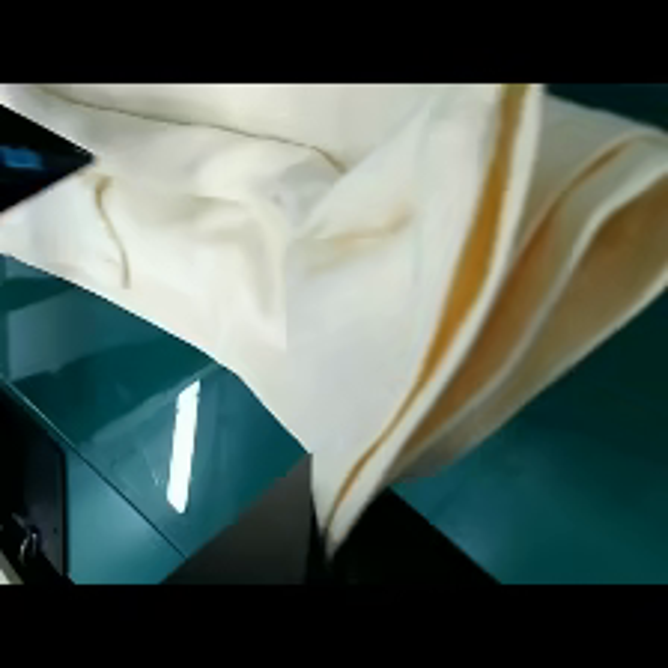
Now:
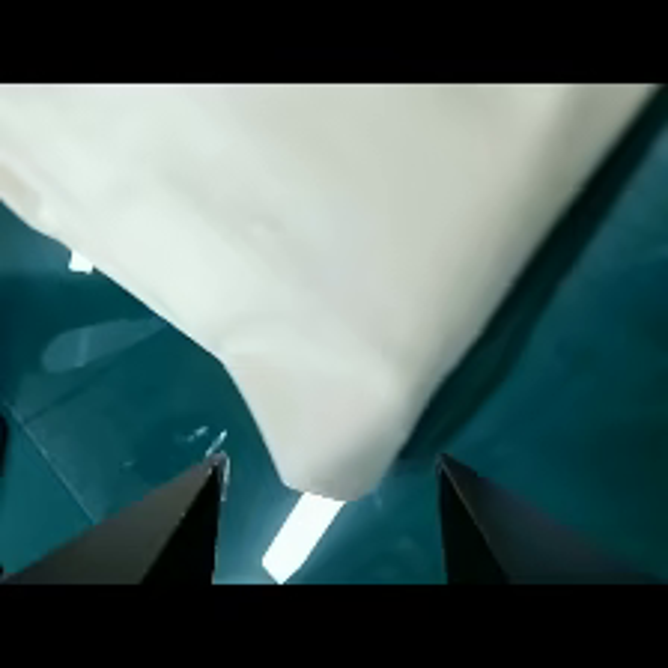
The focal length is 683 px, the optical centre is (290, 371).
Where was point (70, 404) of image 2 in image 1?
[78, 395]
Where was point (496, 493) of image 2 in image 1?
on the gripper
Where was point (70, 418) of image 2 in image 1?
[81, 408]
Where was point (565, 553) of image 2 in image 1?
on the gripper
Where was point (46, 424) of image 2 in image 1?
[71, 424]
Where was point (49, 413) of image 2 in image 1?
[70, 412]
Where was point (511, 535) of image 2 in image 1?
on the gripper
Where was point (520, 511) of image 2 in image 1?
on the gripper
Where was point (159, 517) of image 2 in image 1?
on the gripper
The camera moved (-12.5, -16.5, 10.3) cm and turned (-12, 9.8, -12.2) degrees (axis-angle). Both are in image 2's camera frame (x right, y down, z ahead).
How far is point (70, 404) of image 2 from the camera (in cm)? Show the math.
Match in image 1: (78, 395)
Lens distortion: small
Without the rotation = (78, 395) rotated by (12, -9.8, 12.2) degrees = (-49, 184)
Parallax in y = 184 - 404 = -220 px
Pixels from centre = 184 - 371 = -187 px
Depth = (focal length * move down - pixels from centre * move ahead) / parallax = (683 * (-16.5) - (-187) * 10.3) / (-220) = (-11269.5 - (-1926.1)) / (-220) = -9343.4 / (-220) = 42.5 cm
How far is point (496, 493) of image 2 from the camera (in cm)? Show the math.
Match in image 1: it moves with the camera, so can't triangulate
Depth by eye ~ 14.3 cm
